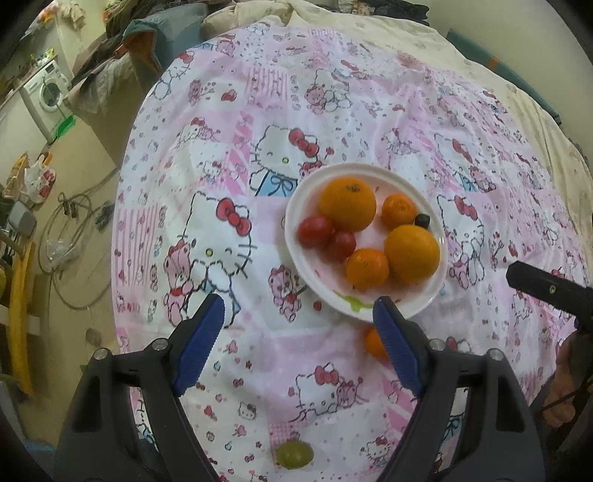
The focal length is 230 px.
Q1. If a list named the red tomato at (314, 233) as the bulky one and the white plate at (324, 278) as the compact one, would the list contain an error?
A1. yes

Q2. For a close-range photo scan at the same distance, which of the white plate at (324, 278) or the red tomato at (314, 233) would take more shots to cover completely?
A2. the white plate

